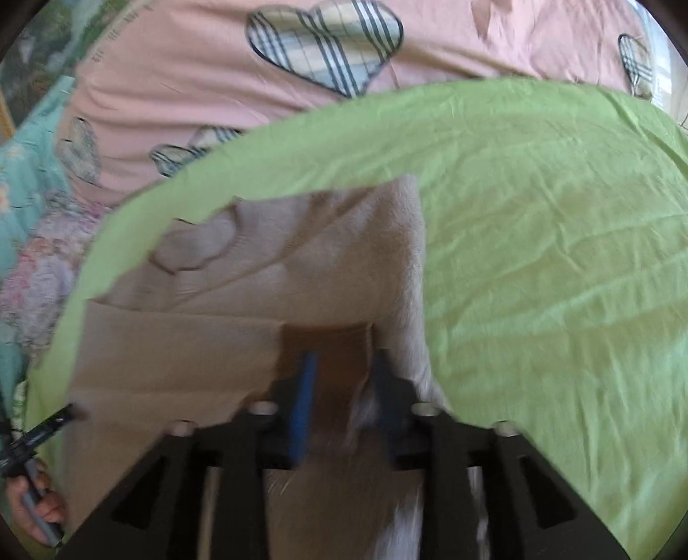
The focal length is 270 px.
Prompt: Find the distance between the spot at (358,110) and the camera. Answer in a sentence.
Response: The range from the camera to the spot at (358,110) is 31.4cm.

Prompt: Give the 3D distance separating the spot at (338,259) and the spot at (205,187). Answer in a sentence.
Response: Going straight from the spot at (338,259) to the spot at (205,187) covers 26.9cm.

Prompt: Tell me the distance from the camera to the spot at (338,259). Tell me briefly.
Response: The spot at (338,259) appears at a camera distance of 20.4cm.

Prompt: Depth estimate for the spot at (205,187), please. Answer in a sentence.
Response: Relative to the camera, the spot at (205,187) sits at a depth of 34.4cm.

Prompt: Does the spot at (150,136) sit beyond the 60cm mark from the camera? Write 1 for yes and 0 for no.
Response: 0

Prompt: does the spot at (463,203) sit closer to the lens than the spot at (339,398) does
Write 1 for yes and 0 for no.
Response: 0

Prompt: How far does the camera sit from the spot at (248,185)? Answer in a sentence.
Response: From where the picture was taken, the spot at (248,185) is about 31.2cm away.

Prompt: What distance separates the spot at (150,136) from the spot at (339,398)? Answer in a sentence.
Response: Going straight from the spot at (150,136) to the spot at (339,398) covers 51.6cm.

